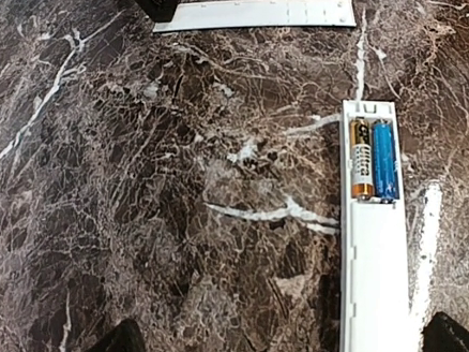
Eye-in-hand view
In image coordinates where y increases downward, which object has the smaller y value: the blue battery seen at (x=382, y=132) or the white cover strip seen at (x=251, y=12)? the white cover strip
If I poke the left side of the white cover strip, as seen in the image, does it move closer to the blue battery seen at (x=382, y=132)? yes
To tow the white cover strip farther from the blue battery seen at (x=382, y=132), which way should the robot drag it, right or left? left
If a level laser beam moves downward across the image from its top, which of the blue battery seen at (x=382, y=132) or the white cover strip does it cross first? the white cover strip
